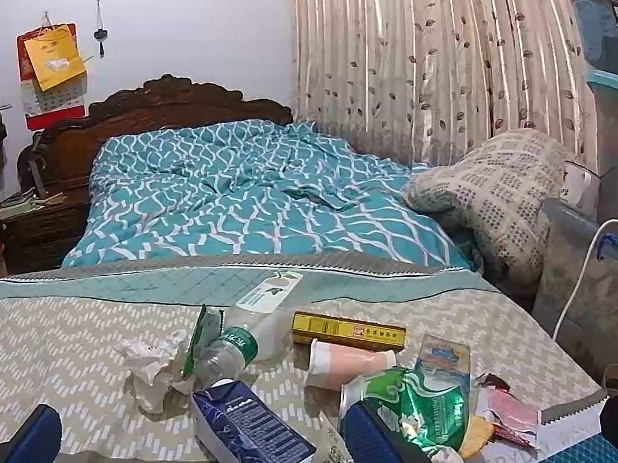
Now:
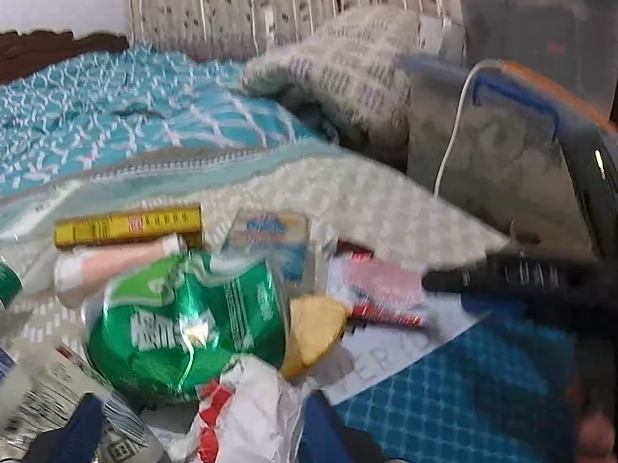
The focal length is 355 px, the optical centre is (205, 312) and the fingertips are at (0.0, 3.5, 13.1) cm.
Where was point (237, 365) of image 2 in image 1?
[441, 451]
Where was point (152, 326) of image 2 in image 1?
[388, 416]
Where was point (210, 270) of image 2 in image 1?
[423, 386]
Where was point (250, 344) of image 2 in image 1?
[446, 439]
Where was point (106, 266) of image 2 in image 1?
[348, 363]
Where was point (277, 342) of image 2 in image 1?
[459, 441]
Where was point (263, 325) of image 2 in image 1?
[455, 429]
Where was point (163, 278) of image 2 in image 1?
[393, 384]
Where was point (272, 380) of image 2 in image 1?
out of view
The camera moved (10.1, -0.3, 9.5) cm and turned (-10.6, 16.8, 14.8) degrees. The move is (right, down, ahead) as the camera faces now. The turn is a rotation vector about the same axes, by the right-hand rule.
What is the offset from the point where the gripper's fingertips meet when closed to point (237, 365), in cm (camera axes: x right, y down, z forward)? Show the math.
In image 1: (441, 451)
Lens distortion: too large to triangulate
Estimated depth ≈ 14.8 cm
Right of the camera = (x − centre x) × depth / focal length = (237 − 205) × 14.8 / 355 = 1.3 cm
Down from the camera = (y − centre y) × depth / focal length = (365 − 312) × 14.8 / 355 = 2.2 cm
Offset = (right, down, depth) − fingertips = (1.3, 2.2, 14.8) − (0.0, 3.5, 13.1) = (1.3, -1.3, 1.7) cm
Would the fingertips close on that exact spot? no
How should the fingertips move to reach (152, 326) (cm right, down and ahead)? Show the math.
In image 1: (388, 416)
Lens distortion: too large to triangulate
Estimated depth ≈ 17.9 cm
Right of the camera = (x − centre x) × depth / focal length = (152 − 205) × 17.9 / 355 = -2.7 cm
Down from the camera = (y − centre y) × depth / focal length = (326 − 312) × 17.9 / 355 = 0.7 cm
Offset = (right, down, depth) − fingertips = (-2.7, 0.7, 17.9) − (0.0, 3.5, 13.1) = (-2.7, -2.8, 4.8) cm
Would the fingertips close on that exact spot? no
